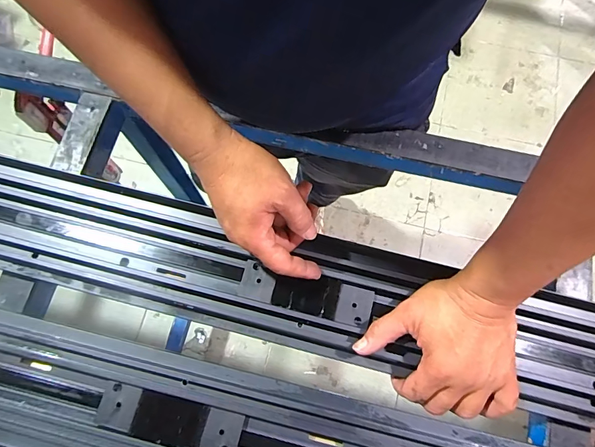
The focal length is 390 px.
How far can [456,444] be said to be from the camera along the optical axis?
0.365m

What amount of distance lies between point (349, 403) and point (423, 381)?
0.079 meters

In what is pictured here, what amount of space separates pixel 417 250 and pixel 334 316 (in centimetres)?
94.1

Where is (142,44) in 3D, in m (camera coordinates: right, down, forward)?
(-0.116, -0.134, 0.299)

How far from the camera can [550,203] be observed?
270 millimetres

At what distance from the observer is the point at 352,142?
0.495 metres

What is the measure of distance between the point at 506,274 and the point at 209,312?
0.285m

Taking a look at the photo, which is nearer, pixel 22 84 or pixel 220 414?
pixel 220 414

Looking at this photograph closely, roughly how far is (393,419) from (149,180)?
3.853 feet

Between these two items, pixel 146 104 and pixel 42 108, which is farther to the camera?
pixel 42 108

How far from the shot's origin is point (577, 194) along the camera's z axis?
0.830 feet

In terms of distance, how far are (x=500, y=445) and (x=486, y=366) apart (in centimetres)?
9.1

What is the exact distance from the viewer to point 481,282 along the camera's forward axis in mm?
337

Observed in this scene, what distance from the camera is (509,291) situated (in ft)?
1.073

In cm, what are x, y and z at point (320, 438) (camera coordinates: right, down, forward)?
(2.2, 21.0, 37.6)

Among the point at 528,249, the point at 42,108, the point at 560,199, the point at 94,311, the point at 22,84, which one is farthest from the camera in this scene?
the point at 94,311

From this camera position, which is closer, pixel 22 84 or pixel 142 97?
pixel 142 97

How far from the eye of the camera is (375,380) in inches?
45.50

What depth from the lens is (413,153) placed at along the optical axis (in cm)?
49.0

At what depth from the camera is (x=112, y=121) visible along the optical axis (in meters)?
0.527

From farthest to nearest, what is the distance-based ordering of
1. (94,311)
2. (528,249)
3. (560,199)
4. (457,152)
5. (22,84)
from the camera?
(94,311) > (22,84) > (457,152) > (528,249) > (560,199)

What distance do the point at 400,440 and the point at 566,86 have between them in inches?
61.65

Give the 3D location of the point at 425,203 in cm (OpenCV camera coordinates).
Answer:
(43.3, -6.8, 132.8)
